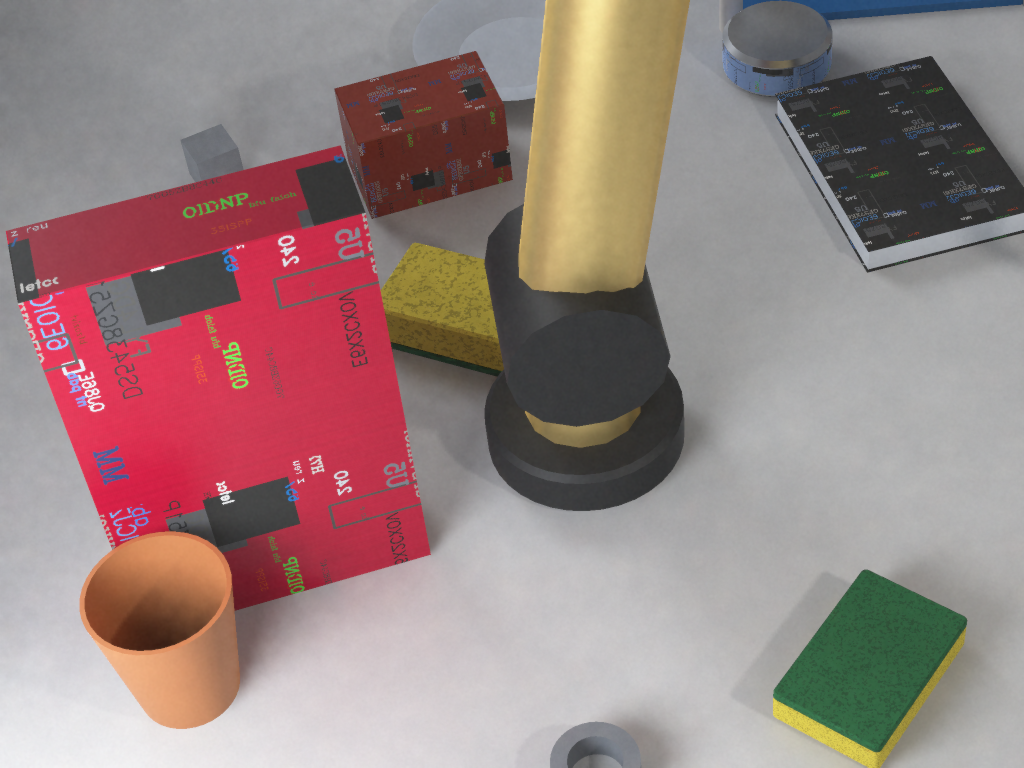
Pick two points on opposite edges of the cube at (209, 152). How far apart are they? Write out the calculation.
Real size ≈ 3.9 cm
Edge pixels: (186, 159), (236, 145)
Size in the image = √((236 - 186)² + (159 - 145)²) = 52 px
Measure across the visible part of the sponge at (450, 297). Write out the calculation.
Real size ≈ 7.8 cm
Edge pixels: (434, 359), (462, 254)
Size in the image = √((462 - 434)² + (359 - 254)²) = 109 px
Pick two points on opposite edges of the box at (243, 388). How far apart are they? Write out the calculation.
Real size ≈ 18.4 cm
Edge pixels: (68, 434), (391, 351)
Size in the image = √((391 - 68)² + (434 - 351)²) = 333 px
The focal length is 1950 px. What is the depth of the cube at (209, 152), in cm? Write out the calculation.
Distance from the camera = focal length × real size / size in the image = 1950 × 3.9 / 52 = 146.2 cm
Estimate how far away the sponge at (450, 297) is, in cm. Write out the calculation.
Distance from the camera = focal length × real size / size in the image = 1950 × 7.8 / 109 = 139.5 cm
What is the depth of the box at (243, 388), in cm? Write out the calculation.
Distance from the camera = focal length × real size / size in the image = 1950 × 18.4 / 333 = 107.7 cm
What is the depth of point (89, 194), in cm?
150.4
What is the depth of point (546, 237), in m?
1.12
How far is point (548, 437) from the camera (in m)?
1.24
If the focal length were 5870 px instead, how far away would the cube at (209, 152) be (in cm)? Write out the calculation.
Distance from the camera = focal length × real size / size in the image = 5870 × 3.9 / 52 = 440.2 cm
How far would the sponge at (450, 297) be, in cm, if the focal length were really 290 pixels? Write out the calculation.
Distance from the camera = focal length × real size / size in the image = 290 × 7.8 / 109 = 20.8 cm
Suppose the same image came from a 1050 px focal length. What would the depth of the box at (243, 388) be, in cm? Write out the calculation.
Distance from the camera = focal length × real size / size in the image = 1050 × 18.4 / 333 = 58.0 cm
